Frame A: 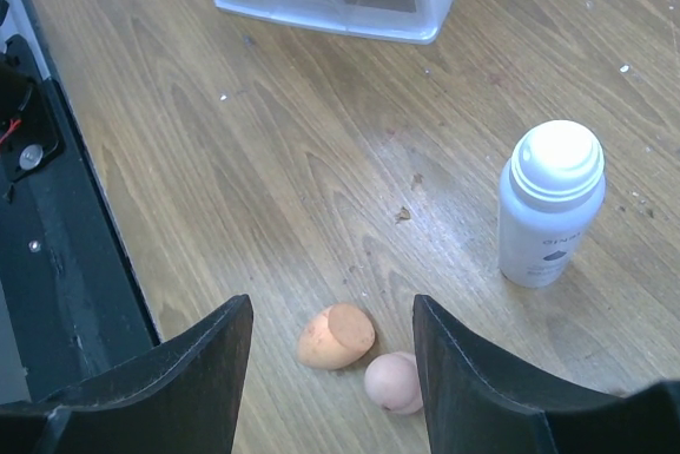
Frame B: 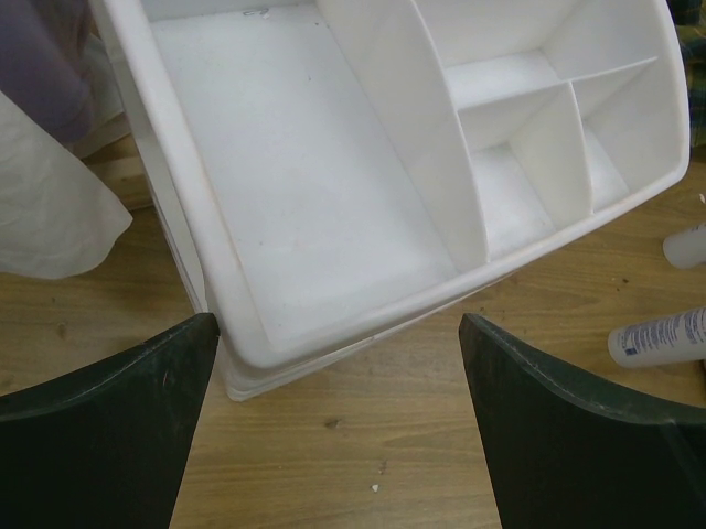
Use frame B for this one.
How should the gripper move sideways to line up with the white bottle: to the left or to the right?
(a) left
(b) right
(b) right
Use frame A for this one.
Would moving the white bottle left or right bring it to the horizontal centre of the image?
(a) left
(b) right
(a) left
